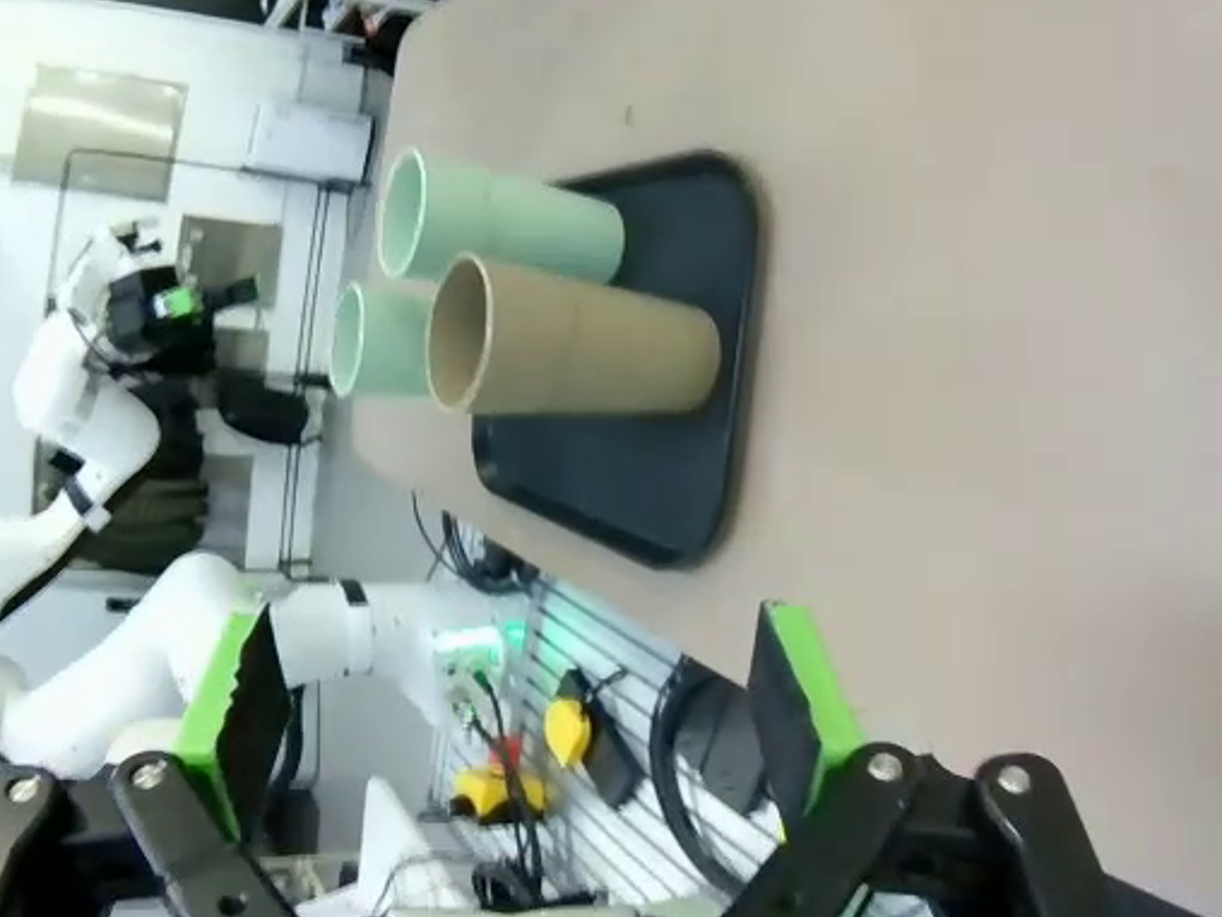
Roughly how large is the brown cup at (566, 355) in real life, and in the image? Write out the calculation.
True size ≈ 17.1 cm
Opposite edges: (428, 324), (711, 389)
Apparent size = √((711 - 428)² + (389 - 324)²) = 290 px
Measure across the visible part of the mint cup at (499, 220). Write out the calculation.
True size ≈ 17.1 cm
Opposite edges: (381, 212), (624, 230)
Apparent size = √((624 - 381)² + (230 - 212)²) = 244 px
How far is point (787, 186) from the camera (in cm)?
47.0
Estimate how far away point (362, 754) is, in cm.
377.7
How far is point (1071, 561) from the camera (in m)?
0.297
